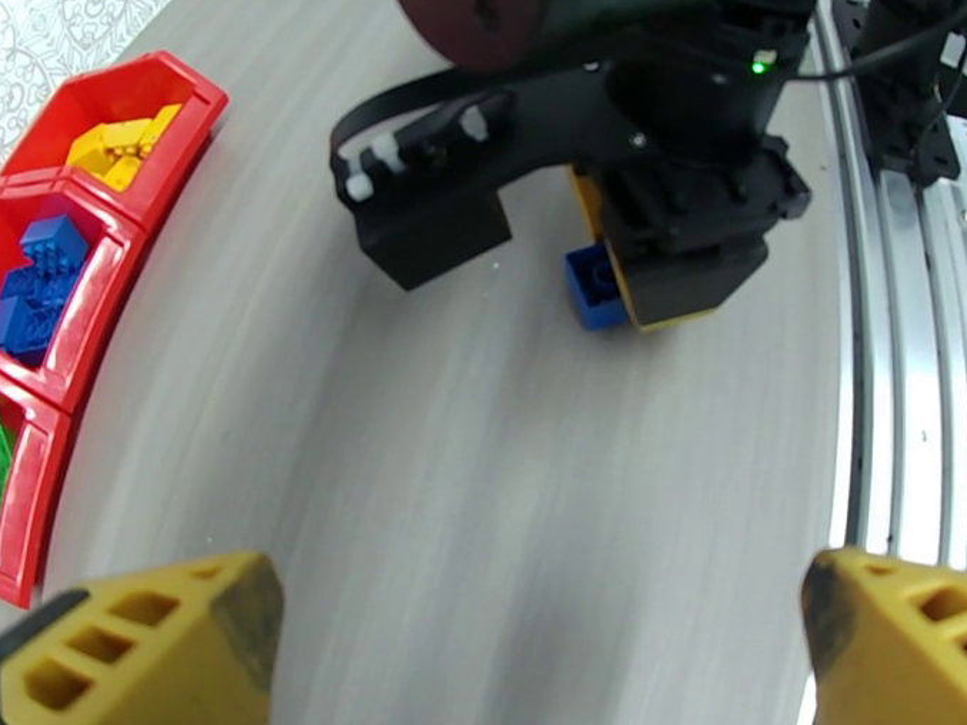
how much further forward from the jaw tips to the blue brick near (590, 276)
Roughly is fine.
18 centimeters
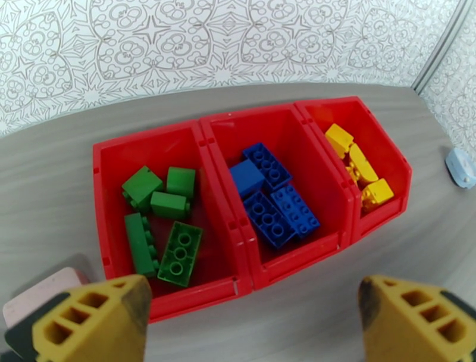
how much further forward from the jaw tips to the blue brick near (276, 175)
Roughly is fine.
21 centimeters
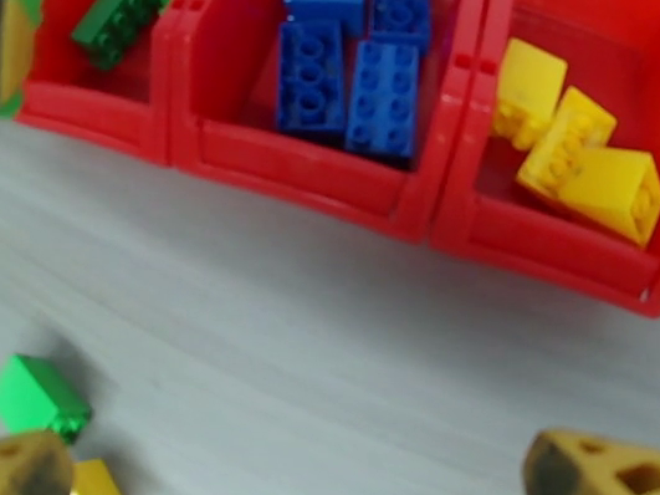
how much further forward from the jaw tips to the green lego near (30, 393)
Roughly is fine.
9 centimeters
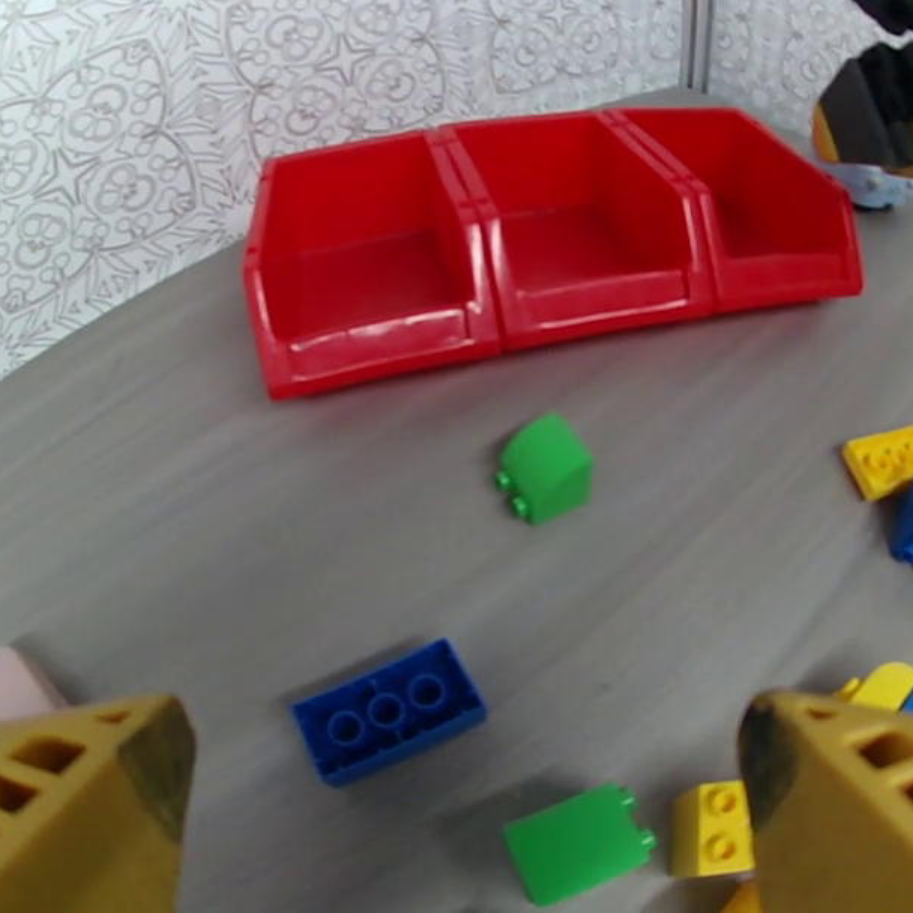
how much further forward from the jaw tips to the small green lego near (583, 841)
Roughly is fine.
3 centimeters
